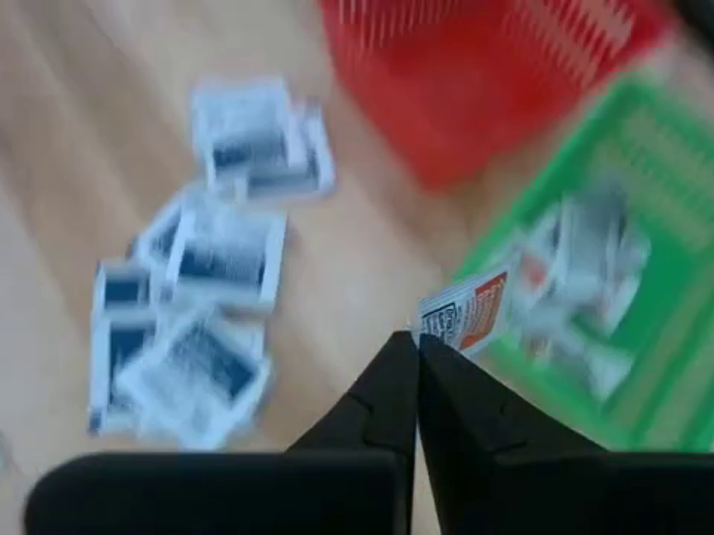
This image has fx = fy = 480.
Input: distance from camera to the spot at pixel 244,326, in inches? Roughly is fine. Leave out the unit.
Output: 9
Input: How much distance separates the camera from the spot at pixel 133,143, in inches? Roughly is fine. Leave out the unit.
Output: 10
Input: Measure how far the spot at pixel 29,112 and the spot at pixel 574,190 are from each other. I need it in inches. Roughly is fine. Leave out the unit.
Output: 11
